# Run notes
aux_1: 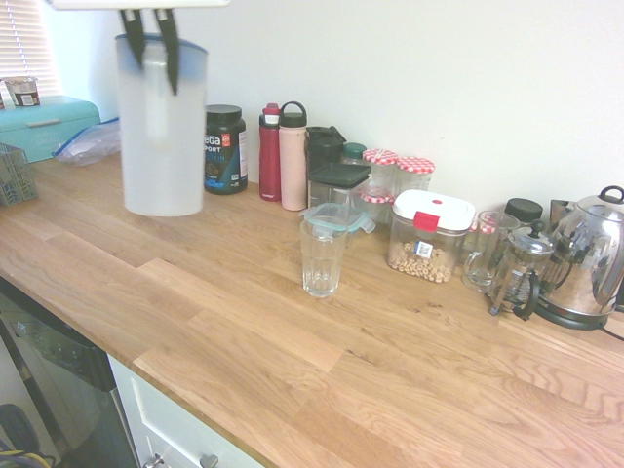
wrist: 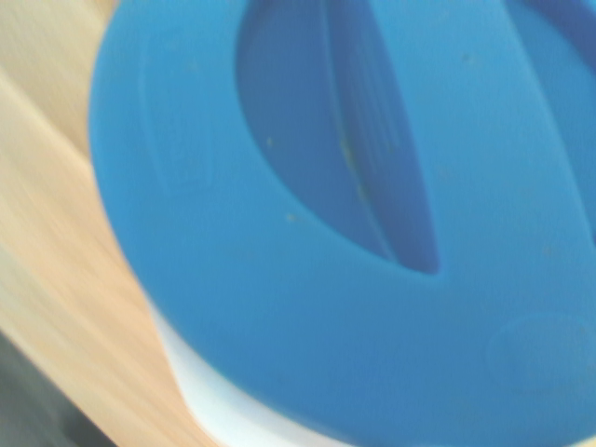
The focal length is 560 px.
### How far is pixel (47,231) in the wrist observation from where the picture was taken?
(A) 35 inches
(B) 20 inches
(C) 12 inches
B

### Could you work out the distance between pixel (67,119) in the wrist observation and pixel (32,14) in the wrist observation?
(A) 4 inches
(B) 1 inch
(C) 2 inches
A

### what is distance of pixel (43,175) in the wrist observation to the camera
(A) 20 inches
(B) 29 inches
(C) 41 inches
A

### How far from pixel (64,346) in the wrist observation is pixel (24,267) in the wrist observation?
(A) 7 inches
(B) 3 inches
B

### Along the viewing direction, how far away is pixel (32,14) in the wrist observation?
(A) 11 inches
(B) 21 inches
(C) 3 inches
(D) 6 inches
B

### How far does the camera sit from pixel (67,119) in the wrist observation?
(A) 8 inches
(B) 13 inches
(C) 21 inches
C

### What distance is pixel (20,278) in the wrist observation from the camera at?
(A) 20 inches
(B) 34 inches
A

